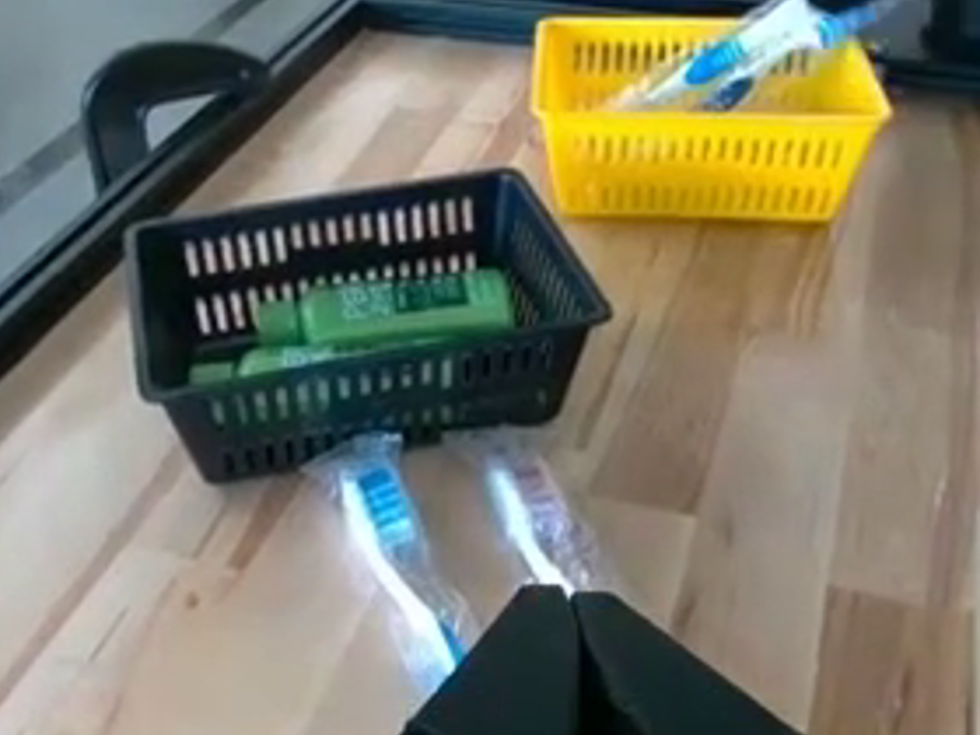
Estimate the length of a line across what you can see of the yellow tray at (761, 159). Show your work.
True span ~ 14.5 cm
Opposite edges: (535, 114), (878, 124)
Span in the image = sqrt((878 - 535)**2 + (124 - 114)**2) = 343 px
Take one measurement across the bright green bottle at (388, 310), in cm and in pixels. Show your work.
True span ~ 9.8 cm
Opposite edges: (256, 324), (510, 299)
Span in the image = sqrt((510 - 256)**2 + (324 - 299)**2) = 255 px
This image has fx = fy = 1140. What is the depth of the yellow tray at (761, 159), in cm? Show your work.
Depth = focal length * true span / span in the image = 1140 * 14.5 / 343 = 48.2 cm
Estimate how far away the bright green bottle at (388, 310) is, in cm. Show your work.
Depth = focal length * true span / span in the image = 1140 * 9.8 / 255 = 43.8 cm
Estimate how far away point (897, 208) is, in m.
0.534
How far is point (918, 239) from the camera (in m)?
0.511
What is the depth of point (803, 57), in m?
0.544
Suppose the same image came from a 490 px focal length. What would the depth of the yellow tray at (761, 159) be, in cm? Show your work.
Depth = focal length * true span / span in the image = 490 * 14.5 / 343 = 20.7 cm
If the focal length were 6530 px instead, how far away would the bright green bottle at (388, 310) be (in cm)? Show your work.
Depth = focal length * true span / span in the image = 6530 * 9.8 / 255 = 251.0 cm
